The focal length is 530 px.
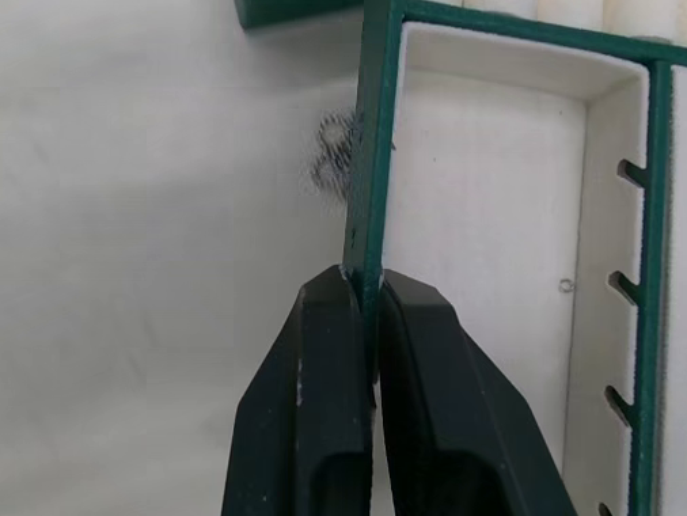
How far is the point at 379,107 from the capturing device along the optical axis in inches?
3.70

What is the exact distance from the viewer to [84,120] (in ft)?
0.635

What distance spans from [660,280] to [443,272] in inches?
1.64

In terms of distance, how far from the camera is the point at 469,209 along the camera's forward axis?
11.6 centimetres

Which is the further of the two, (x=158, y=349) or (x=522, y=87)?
(x=158, y=349)

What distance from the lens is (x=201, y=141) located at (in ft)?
0.668

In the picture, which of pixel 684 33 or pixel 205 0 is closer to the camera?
pixel 684 33

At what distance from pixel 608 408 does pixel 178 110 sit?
6.78 inches

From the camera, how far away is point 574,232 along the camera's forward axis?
0.399 ft

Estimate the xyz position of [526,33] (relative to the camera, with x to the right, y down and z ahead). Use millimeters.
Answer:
(35, -43, 100)

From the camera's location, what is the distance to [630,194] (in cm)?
10.9

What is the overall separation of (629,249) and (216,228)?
0.482ft

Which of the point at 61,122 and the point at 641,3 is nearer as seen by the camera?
the point at 641,3

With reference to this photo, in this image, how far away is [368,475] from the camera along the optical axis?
62mm

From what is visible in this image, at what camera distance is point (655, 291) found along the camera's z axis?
4.12 inches

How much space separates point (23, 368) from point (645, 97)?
21.8 centimetres

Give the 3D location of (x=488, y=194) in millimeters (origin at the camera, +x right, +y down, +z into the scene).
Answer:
(32, -14, 117)

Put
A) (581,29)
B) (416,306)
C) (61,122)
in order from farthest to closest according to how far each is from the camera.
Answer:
(61,122) > (581,29) > (416,306)

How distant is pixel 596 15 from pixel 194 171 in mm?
147

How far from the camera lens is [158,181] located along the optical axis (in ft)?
0.661

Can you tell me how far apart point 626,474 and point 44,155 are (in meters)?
0.204

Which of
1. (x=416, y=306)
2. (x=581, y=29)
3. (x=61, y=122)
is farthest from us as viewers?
(x=61, y=122)

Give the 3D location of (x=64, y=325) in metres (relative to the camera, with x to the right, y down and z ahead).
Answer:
(-0.107, 0.026, 0.199)
